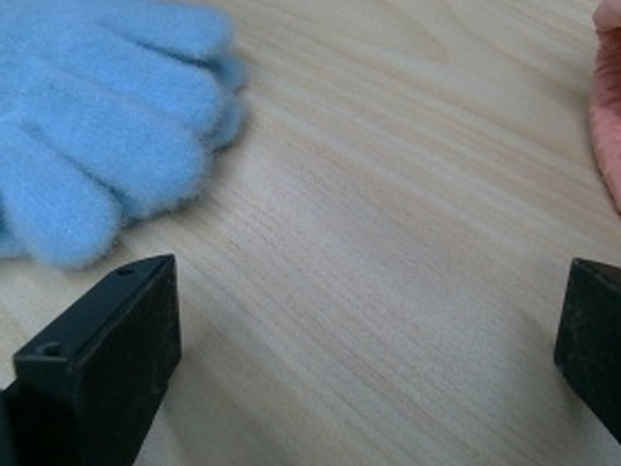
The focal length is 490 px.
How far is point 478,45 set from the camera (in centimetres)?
14.9

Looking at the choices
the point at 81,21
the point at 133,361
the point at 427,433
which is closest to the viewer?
the point at 133,361

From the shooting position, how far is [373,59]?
147 mm

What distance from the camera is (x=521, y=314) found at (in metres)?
0.11

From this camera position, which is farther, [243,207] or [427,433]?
[243,207]

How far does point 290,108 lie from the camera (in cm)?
13.8

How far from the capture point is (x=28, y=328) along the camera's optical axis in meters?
0.11

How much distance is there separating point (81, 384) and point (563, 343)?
8.1 centimetres

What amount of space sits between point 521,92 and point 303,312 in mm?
90

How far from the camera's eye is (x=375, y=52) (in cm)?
14.9

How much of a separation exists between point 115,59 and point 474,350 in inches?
4.27

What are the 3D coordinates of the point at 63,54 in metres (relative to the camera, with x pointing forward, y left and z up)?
(0.119, 0.060, 0.043)

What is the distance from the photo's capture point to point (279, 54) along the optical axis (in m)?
0.15

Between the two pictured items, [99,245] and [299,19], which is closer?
[99,245]

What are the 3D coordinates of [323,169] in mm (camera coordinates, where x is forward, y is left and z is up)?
(127, -4, 17)

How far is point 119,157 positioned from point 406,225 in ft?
0.23

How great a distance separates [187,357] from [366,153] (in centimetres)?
6.8

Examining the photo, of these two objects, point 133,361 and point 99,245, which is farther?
point 99,245

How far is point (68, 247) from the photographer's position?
0.11 meters

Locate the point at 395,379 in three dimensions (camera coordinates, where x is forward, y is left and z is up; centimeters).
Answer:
(10.0, -1.8, -3.1)

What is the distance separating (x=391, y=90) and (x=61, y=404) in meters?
0.12

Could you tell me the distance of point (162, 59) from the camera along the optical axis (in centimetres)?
12.4

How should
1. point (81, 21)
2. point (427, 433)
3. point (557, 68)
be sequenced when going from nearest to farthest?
1. point (427, 433)
2. point (81, 21)
3. point (557, 68)
